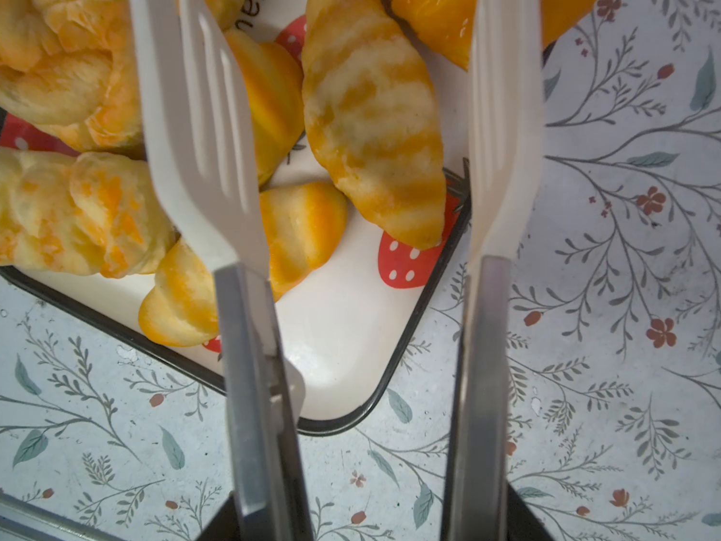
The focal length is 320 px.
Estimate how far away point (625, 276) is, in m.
0.197
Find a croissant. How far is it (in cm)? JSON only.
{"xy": [367, 89], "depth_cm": 14.3}
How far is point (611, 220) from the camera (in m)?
0.194
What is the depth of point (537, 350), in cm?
20.3
